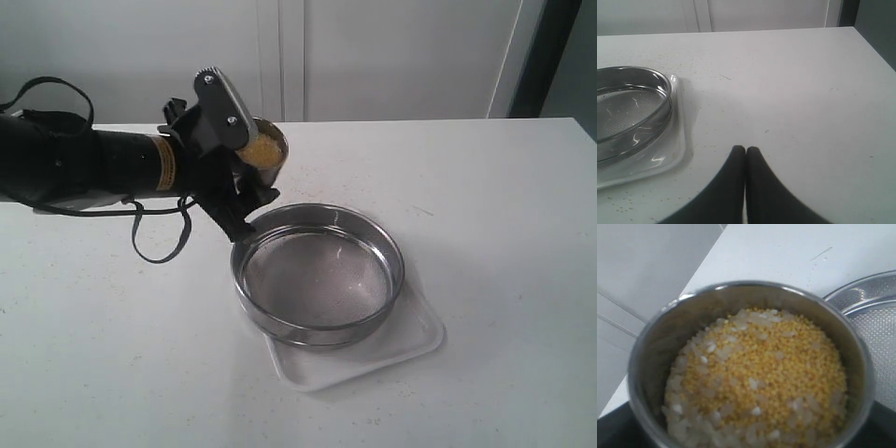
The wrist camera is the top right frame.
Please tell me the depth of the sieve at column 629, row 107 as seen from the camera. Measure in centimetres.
39.8 centimetres

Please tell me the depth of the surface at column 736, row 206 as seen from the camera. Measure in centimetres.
6.7 centimetres

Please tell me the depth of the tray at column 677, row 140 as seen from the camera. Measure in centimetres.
34.8 centimetres

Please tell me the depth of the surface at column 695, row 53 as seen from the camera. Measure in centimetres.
59.3 centimetres

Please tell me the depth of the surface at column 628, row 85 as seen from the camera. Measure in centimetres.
44.2 centimetres

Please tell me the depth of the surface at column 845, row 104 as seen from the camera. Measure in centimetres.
39.7 centimetres

